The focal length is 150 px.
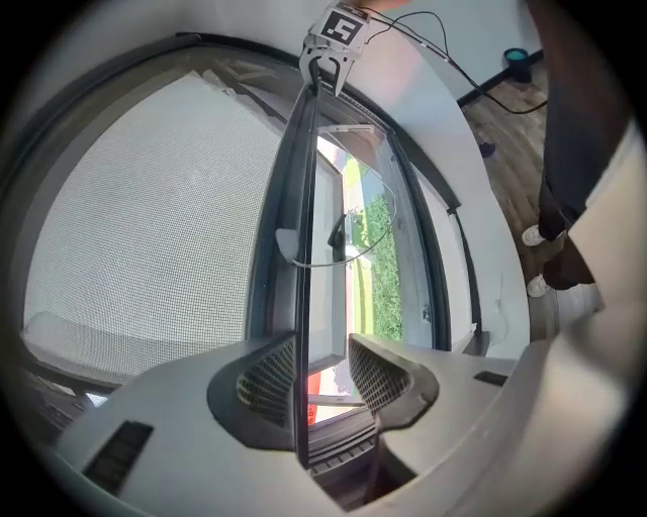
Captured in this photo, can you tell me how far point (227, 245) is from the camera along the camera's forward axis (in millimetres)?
291

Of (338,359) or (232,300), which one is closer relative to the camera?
(232,300)

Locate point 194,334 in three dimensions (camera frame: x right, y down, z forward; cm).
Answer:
(-22.9, 13.7, 20.5)

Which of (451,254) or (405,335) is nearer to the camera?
(405,335)

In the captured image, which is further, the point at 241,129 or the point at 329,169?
the point at 329,169

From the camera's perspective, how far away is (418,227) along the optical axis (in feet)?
1.12

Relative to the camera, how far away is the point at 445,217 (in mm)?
857

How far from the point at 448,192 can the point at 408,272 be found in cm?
85.0

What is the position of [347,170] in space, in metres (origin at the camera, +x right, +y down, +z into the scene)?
(0.117, -0.442, 0.706)

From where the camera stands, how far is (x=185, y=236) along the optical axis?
0.23 metres

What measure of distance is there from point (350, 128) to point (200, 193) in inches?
22.38

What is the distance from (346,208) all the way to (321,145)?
0.31m

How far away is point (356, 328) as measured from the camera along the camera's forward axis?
19.93 inches

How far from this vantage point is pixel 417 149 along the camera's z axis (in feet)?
1.85

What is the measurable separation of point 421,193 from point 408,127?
15.31 inches

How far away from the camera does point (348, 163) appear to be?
68.6 centimetres

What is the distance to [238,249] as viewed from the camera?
0.31 meters
